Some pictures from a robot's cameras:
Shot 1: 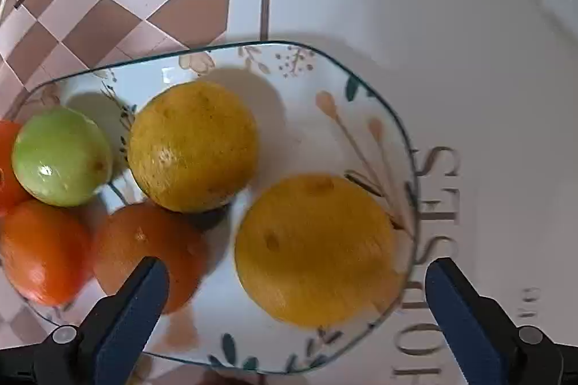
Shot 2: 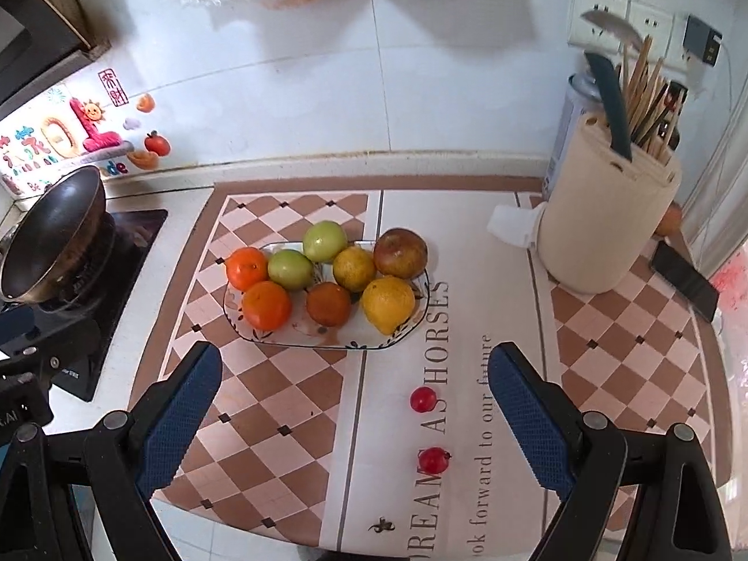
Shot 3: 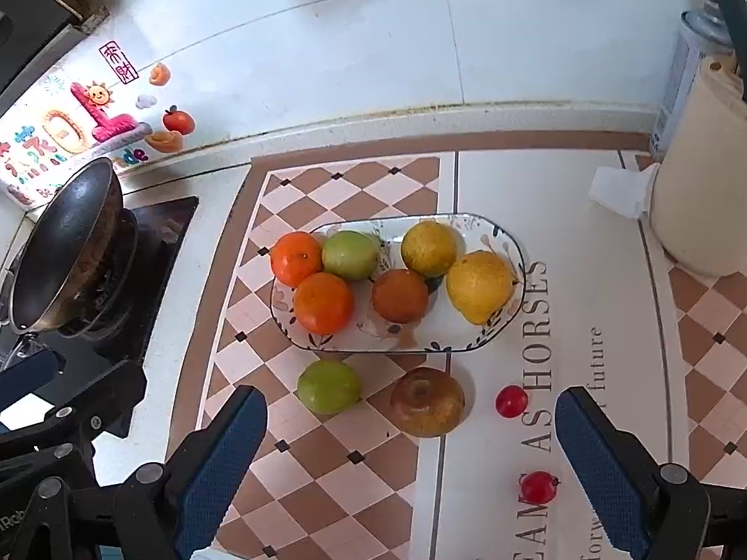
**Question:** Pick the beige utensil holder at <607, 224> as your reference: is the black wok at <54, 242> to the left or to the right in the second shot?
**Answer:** Left.

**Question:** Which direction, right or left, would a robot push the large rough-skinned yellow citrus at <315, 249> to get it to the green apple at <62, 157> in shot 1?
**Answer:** Left.

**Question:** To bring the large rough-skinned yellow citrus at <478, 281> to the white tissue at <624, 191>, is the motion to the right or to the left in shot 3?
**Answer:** Right.

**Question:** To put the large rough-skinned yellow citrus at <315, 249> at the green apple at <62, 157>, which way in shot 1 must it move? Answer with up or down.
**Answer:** Up.

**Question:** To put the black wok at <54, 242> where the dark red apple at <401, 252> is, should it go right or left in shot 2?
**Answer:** Right.

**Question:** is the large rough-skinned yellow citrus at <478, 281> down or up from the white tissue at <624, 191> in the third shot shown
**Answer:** Down.

